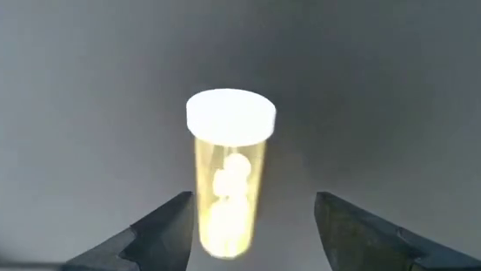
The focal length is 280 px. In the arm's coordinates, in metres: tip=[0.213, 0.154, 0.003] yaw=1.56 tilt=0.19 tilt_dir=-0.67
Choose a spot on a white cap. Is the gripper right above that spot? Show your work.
White cap: at (230, 113)
Where the gripper would land: (254, 208)
Gap right in the picture ≈ -0.008 m
Gap up in the picture ≈ 0.039 m
Picture right, in the arm's axes = (cos(yaw), sin(yaw)) = (cos(1.56), sin(1.56)) = (0.011, 1.000)
Picture up, in the arm's axes = (-sin(yaw), cos(yaw)) = (-1.000, 0.011)
Move = gap right × picture right + gap up × picture up = -0.008 × (0.011, 1.000) + 0.039 × (-1.000, 0.011) = (-0.039, -0.008) m
Goal = tip + move = (0.213, 0.154) + (-0.039, -0.008) = (0.174, 0.146) m
Distance to move = √((-0.039)² + (-0.008)²) = 0.040 m
Lined up (within 0.02 m)? 0.040 ≥ 0.02, so no
